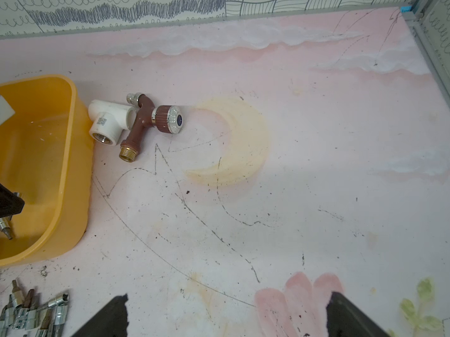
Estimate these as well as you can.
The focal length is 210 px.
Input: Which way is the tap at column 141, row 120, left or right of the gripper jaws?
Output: left
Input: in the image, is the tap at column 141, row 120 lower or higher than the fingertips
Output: higher
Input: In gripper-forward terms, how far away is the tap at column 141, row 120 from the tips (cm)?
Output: around 26.1 cm
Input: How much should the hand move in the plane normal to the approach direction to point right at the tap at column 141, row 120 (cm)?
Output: 12.8 cm left, 2.6 cm up
